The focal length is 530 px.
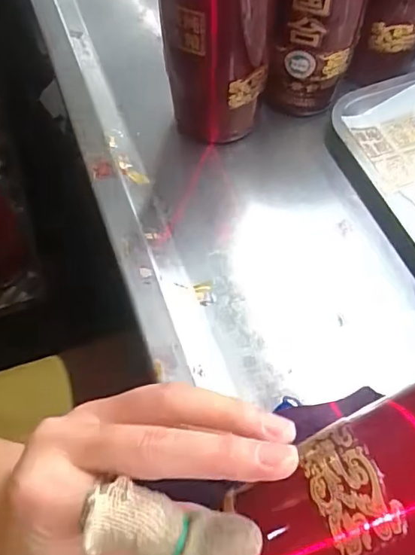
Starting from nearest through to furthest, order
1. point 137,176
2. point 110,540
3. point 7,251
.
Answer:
point 110,540 → point 137,176 → point 7,251

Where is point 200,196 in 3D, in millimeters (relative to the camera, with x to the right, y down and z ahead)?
(-5, -65, 428)

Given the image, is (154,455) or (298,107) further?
(298,107)

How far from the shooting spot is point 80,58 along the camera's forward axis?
1.694ft

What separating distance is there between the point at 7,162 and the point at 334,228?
45.5cm

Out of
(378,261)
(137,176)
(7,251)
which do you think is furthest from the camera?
(7,251)

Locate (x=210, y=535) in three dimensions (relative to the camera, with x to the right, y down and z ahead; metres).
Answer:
(0.002, 0.098, 0.204)

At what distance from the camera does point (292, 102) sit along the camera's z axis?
18.44 inches

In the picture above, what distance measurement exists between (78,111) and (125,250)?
0.523ft

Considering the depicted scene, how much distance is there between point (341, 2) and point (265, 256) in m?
0.20

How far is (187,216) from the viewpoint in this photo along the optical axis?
419 mm

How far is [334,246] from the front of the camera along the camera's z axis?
40.7 cm

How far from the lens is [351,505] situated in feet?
0.66

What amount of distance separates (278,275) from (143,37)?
4.552 feet

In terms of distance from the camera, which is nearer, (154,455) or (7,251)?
(154,455)

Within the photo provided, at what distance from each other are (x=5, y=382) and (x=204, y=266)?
229mm

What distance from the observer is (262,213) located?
0.42 meters

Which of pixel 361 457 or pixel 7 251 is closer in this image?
pixel 361 457

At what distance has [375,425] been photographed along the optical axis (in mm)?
224

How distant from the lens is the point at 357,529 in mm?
195

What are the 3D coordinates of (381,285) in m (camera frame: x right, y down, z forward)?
(0.130, 0.005, 0.390)

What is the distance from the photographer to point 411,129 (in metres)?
0.46

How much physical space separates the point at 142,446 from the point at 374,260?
0.26 metres
